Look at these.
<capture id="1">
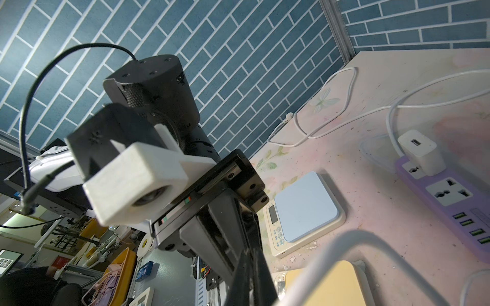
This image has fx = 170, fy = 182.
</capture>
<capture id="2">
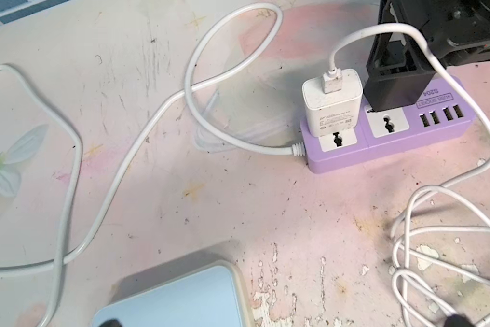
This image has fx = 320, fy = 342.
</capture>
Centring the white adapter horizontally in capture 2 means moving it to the left.
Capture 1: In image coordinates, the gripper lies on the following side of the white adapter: left.
